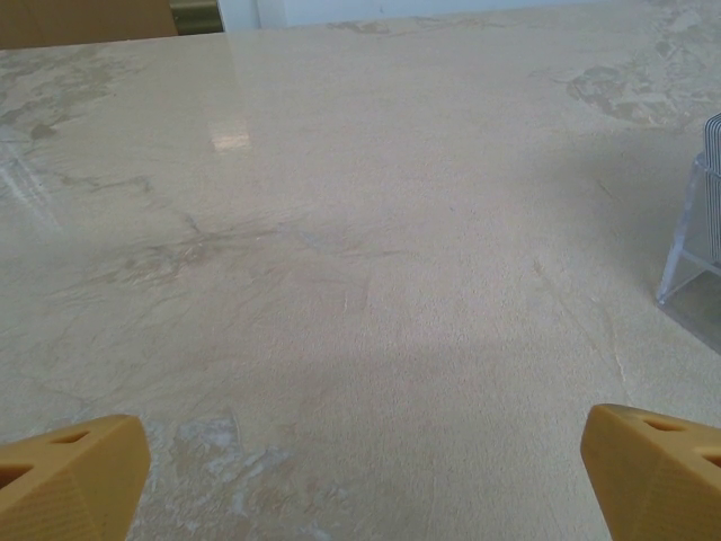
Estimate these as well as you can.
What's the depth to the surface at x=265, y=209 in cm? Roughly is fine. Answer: It's about 24 cm away.
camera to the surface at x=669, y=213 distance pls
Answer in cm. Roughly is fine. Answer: 23 cm from the camera.
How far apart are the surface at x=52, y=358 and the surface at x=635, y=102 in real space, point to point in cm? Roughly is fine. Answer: That's roughly 37 cm.
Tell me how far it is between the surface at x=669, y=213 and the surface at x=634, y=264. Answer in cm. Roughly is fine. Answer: Best guess: 5 cm.
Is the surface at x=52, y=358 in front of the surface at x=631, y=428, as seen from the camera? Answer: no
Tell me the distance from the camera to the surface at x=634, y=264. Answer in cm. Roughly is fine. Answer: Around 21 cm.
